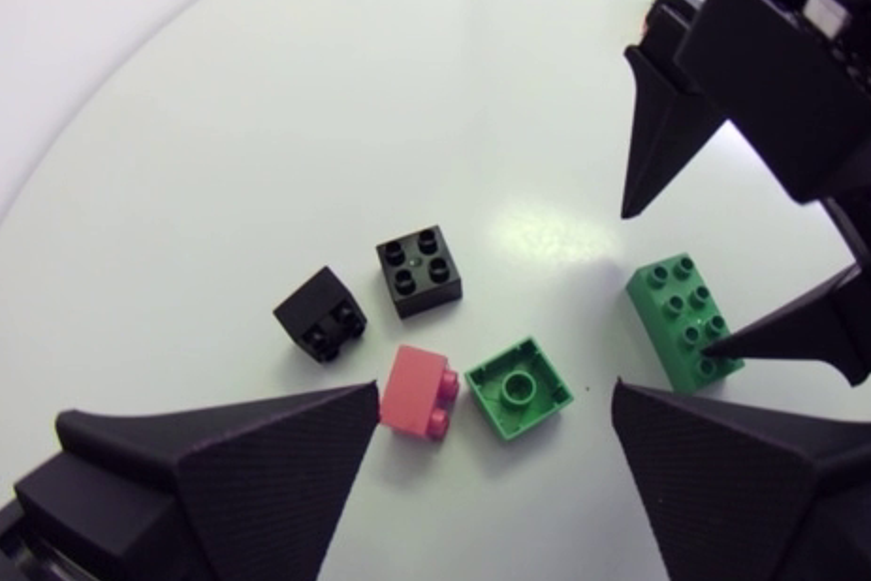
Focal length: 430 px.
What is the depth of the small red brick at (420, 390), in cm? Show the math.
Physical size ≈ 3.2 cm
Edges: (407, 435), (432, 352)
Size in pixels = √((432 − 407)² + (435 − 352)²) = 87 px
Depth = focal length × physical size ÷ size in pixels = 430 × 3.2 ÷ 87 = 15.8 cm
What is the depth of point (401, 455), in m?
0.17
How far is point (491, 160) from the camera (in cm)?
24.0
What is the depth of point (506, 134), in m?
0.25
